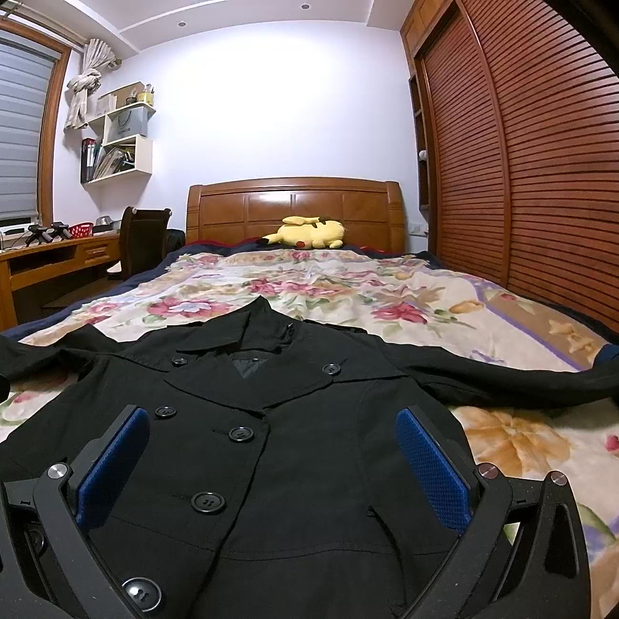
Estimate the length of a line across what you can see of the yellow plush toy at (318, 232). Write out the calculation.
Actual size ≈ 35.9 cm
Opposite edges: (276, 230), (344, 234)
Size in pixels = √((344 − 276)² + (234 − 230)²) = 68 px
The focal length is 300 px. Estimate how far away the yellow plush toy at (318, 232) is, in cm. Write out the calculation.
Distance = focal length × actual size ÷ size in pixels = 300 × 35.9 ÷ 68 = 158.4 cm
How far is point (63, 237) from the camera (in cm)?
121.6
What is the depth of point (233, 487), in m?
0.153
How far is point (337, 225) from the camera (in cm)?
150.2
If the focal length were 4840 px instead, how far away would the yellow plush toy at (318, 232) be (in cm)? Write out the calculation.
Distance = focal length × actual size ÷ size in pixels = 4840 × 35.9 ÷ 68 = 2555.2 cm
